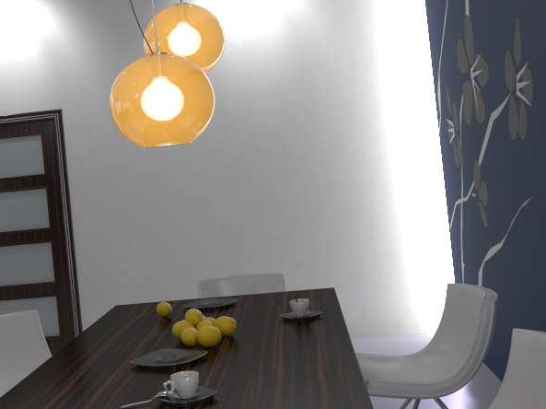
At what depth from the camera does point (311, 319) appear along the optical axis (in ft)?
11.2

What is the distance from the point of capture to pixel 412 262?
6.60 m

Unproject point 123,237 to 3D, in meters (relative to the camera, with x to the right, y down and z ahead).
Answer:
(-1.22, 0.27, 6.65)

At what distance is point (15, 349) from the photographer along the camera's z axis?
4.06 m

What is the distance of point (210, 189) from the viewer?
21.7 feet

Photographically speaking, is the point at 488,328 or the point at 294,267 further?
the point at 294,267

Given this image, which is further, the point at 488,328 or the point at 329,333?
the point at 488,328

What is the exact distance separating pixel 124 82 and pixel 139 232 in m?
4.14

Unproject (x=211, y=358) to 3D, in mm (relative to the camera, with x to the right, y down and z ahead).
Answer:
(-214, 529, 2841)

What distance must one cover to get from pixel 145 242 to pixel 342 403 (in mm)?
4608

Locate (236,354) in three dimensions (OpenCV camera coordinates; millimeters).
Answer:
(-130, 519, 2881)

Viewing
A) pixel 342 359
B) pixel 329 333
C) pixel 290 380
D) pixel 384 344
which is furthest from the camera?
pixel 384 344

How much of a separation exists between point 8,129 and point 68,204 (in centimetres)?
82

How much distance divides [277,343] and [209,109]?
0.91 meters

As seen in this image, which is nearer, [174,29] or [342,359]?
[342,359]

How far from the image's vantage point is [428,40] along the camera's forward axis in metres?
6.51

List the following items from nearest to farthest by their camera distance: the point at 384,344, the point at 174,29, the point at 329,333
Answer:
the point at 329,333, the point at 174,29, the point at 384,344

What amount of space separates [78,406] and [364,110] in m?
4.57

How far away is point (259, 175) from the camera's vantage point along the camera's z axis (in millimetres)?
6597

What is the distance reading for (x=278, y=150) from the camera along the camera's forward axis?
21.6ft

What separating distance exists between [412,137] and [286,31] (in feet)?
4.29

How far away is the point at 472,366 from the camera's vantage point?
11.2 feet

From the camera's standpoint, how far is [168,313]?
12.2 feet
